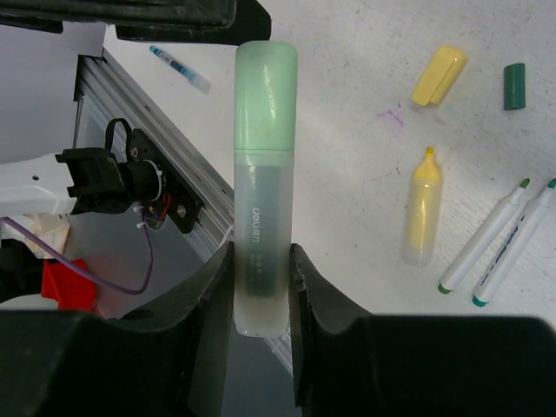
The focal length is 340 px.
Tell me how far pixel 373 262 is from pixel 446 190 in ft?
0.33

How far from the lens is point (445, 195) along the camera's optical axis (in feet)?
0.94

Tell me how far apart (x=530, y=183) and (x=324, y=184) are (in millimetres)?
177

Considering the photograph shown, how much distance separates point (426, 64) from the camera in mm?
277

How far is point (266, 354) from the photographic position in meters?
0.47

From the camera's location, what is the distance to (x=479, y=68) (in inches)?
10.00

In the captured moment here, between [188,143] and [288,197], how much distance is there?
39.7 centimetres

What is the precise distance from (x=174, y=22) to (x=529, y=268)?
289 millimetres

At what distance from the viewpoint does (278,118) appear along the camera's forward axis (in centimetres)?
12.6

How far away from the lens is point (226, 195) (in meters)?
0.47

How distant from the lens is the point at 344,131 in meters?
0.34

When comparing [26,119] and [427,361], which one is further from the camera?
[26,119]

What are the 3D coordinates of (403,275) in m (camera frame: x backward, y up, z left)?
(-0.321, -0.059, -0.118)

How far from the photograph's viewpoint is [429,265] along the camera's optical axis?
0.30 m

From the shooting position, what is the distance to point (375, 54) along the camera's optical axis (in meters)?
0.30

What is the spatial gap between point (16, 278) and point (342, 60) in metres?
1.75

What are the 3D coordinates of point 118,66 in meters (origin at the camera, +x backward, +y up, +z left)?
(-0.591, 0.258, 0.280)

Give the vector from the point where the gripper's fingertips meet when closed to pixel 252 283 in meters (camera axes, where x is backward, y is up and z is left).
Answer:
(0.012, -0.012, 0.004)

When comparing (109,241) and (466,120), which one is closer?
(466,120)

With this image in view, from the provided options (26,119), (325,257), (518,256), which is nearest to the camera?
(518,256)

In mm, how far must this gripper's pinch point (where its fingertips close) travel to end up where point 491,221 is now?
208

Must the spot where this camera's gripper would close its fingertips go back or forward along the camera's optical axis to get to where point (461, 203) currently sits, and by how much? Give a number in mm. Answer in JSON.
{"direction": "forward", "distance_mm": 129}

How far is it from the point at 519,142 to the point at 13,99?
778 mm

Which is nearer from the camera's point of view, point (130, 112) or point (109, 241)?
point (130, 112)

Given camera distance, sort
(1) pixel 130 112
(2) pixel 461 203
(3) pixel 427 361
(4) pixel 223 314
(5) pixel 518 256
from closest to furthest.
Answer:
1. (3) pixel 427 361
2. (4) pixel 223 314
3. (5) pixel 518 256
4. (2) pixel 461 203
5. (1) pixel 130 112

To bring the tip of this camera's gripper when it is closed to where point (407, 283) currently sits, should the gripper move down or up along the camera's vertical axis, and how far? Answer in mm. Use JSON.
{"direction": "down", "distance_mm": 50}

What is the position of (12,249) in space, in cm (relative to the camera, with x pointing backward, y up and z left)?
(-145.8, -15.7, 115.2)
